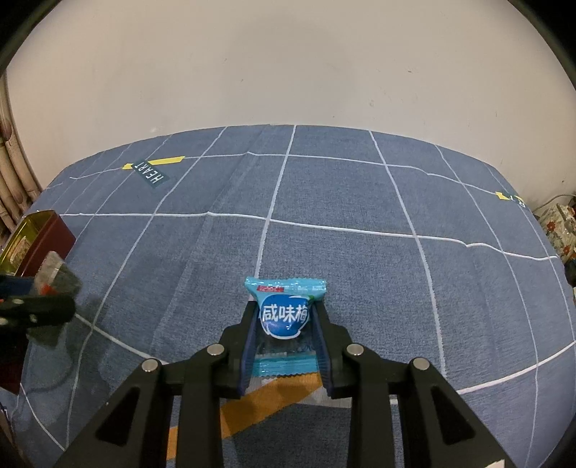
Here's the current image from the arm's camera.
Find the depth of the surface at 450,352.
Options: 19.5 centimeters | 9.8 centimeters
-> 9.8 centimeters
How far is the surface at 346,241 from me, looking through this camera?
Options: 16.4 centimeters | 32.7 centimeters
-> 16.4 centimeters
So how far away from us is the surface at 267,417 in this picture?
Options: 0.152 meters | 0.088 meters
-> 0.088 meters
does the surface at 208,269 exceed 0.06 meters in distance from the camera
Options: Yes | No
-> Yes
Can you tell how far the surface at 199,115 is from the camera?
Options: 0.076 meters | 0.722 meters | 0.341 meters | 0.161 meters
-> 0.341 meters
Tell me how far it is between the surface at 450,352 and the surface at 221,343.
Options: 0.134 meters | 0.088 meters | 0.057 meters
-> 0.134 meters
